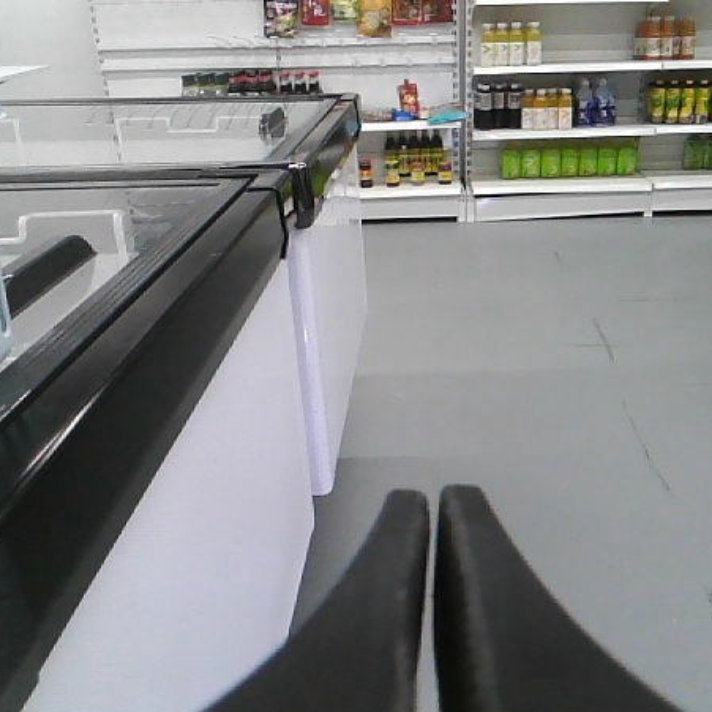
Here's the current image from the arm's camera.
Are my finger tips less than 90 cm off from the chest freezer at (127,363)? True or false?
true

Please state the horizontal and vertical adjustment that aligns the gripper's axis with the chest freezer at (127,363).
left by 17.1 cm, down by 10.2 cm

